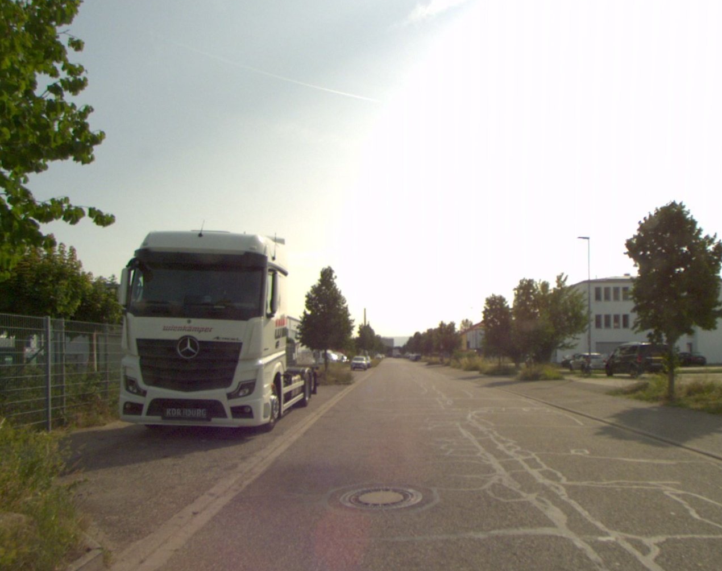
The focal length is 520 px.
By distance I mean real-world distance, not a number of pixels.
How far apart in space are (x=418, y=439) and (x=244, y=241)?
5154 millimetres

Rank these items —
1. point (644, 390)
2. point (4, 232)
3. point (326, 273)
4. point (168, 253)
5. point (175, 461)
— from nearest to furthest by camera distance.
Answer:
1. point (4, 232)
2. point (175, 461)
3. point (168, 253)
4. point (644, 390)
5. point (326, 273)

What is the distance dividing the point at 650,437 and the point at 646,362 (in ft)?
62.4

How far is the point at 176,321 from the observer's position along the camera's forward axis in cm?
877

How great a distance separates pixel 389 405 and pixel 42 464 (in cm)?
1212

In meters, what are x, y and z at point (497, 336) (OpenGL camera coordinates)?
(10.02, -3.79, -36.92)

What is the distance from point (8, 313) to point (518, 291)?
24611 millimetres

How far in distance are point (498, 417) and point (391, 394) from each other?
24.1 ft

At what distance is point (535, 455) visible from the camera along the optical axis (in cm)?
789

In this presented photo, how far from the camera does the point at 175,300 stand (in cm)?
891

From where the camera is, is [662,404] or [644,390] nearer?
[662,404]

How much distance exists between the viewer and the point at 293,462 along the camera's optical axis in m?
7.76

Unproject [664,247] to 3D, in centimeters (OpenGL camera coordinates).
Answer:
(831, 102, -1382)

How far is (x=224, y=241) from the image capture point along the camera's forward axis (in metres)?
9.36

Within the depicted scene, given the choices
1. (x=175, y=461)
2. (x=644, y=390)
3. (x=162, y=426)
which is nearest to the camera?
(x=175, y=461)

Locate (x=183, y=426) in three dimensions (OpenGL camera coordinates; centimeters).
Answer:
(-288, -235, -850)

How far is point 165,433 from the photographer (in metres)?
8.61

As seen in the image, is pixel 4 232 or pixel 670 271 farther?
pixel 670 271

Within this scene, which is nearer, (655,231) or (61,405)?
(61,405)

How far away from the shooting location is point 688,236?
13.9m

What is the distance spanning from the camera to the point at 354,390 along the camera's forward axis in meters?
22.4

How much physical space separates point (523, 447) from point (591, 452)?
1.13 meters

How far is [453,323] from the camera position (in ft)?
231
